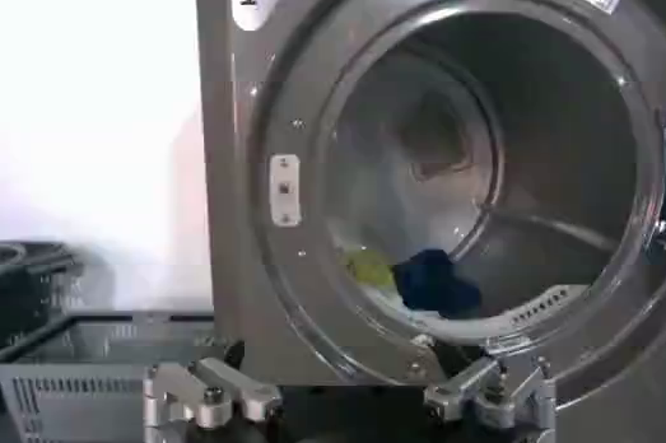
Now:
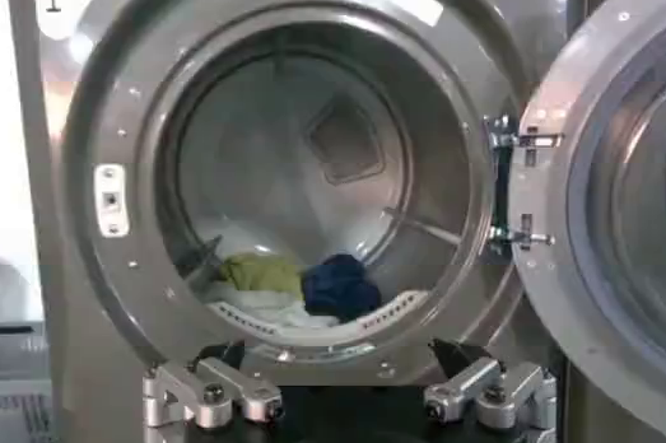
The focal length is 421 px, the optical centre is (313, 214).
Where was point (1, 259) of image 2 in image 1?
[91, 249]
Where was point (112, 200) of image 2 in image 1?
[285, 190]
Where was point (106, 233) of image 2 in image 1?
[278, 223]
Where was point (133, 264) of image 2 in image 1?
[301, 253]
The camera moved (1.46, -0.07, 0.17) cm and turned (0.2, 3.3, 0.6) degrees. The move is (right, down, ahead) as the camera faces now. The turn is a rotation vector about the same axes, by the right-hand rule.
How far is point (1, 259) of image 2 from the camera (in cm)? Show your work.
In image 1: (91, 249)
Lens distortion: small
Without the rotation = (91, 249) rotated by (-0.2, -3.3, -0.6) degrees = (59, 254)
Disparity in x = 59 - 1 = 58 px
Pixels from centre = 59 - 313 = -254 px
Depth = (focal length · move right - pixels from centre · move ahead) / disparity = (421 · 1.46 - (-254) · 0.17) / 58 = (614.66 - (-43.18)) / 58 = 657.84 / 58 = 11.3 cm
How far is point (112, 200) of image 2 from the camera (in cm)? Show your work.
In image 1: (285, 190)
Lens distortion: small
Without the rotation = (285, 190) rotated by (-0.2, -3.3, -0.6) degrees = (260, 192)
Disparity in x = 260 - 112 = 148 px
Pixels from centre = 260 - 313 = -53 px
Depth = (focal length · move right - pixels from centre · move ahead) / disparity = (421 · 1.46 - (-53) · 0.17) / 148 = (614.66 - (-9.01)) / 148 = 623.67 / 148 = 4.2 cm
